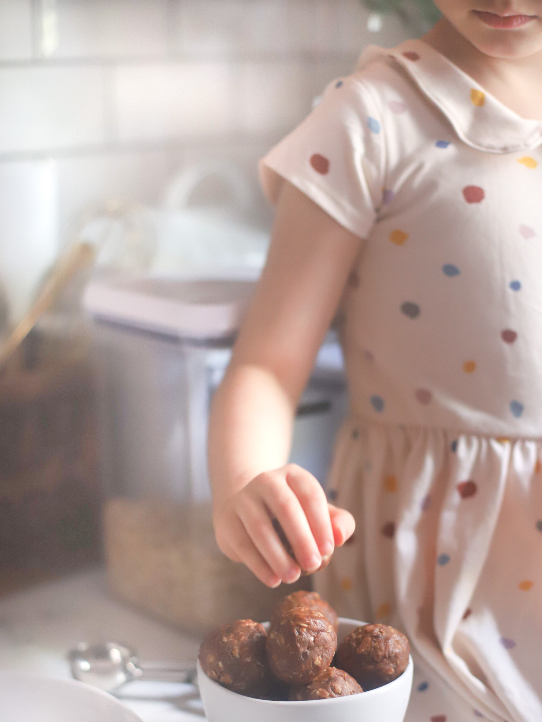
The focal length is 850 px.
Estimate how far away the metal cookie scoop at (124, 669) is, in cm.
59.0
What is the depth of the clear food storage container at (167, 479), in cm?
66.5
